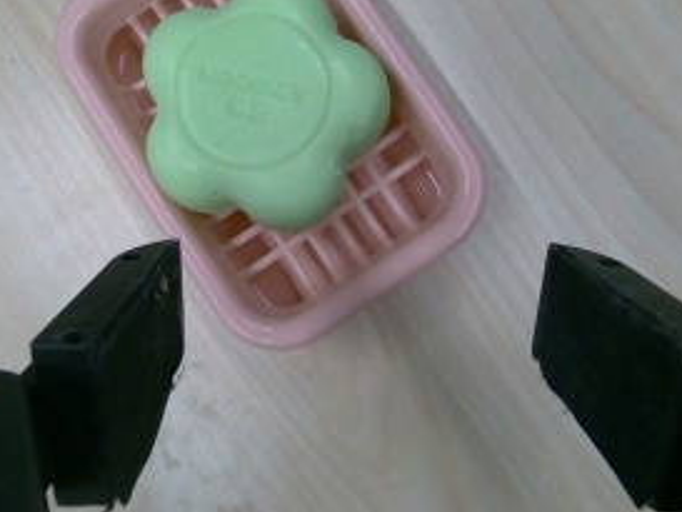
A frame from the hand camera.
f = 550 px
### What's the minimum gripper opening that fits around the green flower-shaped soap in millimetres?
62

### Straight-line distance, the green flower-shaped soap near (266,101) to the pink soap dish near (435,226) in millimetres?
56

